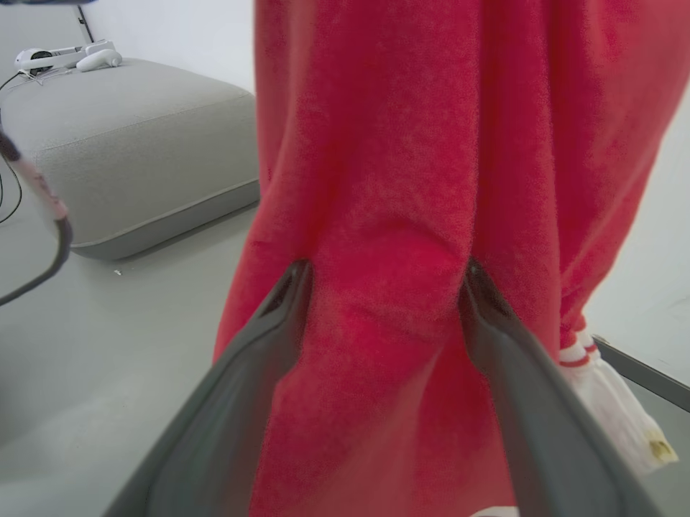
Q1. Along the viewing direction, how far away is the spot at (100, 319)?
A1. Around 72.4 cm.

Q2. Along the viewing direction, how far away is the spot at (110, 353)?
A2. Around 65.1 cm.

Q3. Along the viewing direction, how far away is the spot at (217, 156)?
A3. Around 86.5 cm.

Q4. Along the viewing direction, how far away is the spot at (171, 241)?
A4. Around 93.4 cm.

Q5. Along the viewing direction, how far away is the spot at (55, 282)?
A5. Around 81.7 cm.

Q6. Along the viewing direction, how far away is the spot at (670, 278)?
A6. Around 42.4 cm.

